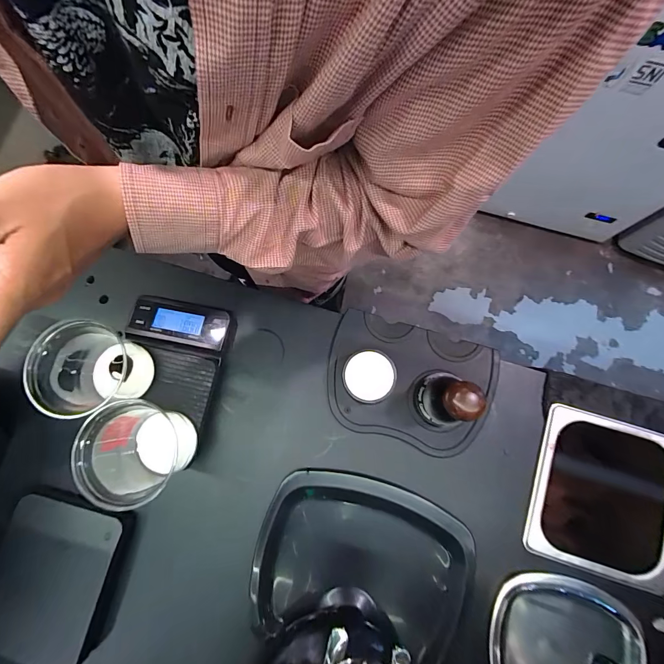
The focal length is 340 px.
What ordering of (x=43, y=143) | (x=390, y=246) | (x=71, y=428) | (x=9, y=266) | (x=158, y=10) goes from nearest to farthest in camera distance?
(x=158, y=10) < (x=9, y=266) < (x=390, y=246) < (x=71, y=428) < (x=43, y=143)

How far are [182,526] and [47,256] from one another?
349 millimetres

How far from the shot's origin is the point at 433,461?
419 mm

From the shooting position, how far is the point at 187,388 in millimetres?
411

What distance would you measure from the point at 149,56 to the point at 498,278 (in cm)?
142.9

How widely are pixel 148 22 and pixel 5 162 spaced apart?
5.728 ft

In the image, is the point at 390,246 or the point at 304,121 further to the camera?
the point at 390,246

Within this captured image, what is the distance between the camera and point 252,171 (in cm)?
26.0

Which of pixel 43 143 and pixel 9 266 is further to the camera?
pixel 43 143

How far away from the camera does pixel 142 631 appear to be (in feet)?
1.286

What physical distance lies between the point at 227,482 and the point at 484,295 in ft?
4.194

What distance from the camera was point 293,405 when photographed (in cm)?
43.5

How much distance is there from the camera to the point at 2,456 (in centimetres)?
42.6

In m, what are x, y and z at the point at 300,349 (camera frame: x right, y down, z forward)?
(-0.041, 0.022, 0.445)

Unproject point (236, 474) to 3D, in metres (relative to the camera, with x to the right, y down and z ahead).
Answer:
(-0.118, 0.175, 0.421)

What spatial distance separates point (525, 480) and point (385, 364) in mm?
227

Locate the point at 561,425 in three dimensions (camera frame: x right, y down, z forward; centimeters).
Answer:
(28.1, 11.5, 42.0)

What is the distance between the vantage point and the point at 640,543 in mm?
441

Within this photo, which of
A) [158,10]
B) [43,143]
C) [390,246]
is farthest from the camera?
[43,143]

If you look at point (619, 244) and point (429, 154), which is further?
point (619, 244)

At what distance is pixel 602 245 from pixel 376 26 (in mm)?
1720

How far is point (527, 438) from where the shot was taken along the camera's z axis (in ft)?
1.385

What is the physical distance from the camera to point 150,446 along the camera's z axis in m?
0.395
